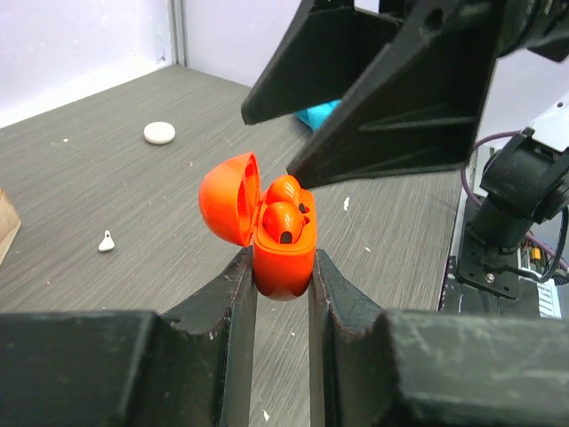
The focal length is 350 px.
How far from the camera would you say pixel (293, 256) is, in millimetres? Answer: 105 millimetres
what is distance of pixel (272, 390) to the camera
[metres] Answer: 0.301 metres
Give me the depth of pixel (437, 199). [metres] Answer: 0.546 metres
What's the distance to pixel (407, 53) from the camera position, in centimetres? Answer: 12.5 centimetres
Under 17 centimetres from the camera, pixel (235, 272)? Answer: yes
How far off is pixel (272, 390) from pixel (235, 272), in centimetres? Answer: 23.2 centimetres
